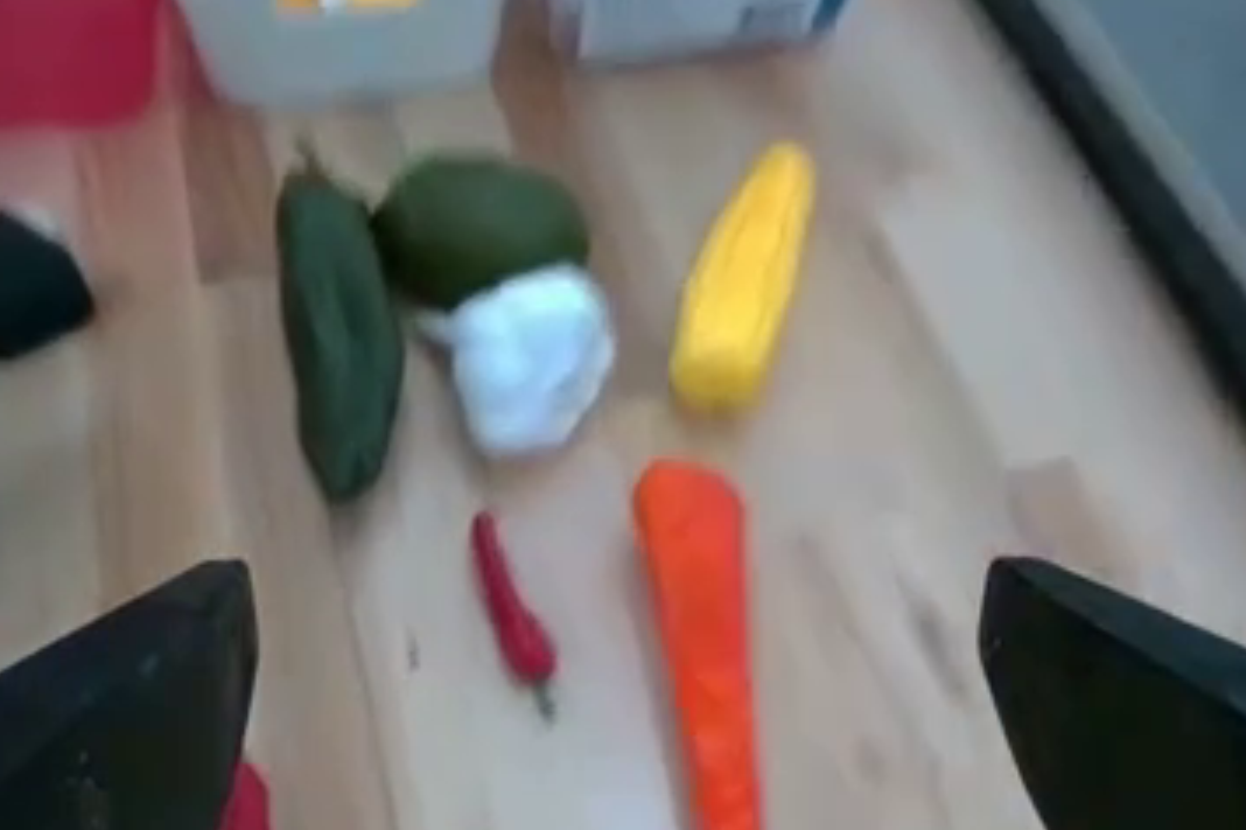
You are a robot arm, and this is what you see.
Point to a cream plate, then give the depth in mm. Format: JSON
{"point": null, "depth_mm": null}
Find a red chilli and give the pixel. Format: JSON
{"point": [512, 611]}
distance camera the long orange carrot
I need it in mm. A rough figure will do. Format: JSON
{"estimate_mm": 328}
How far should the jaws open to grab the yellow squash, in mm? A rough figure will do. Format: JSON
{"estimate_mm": 36}
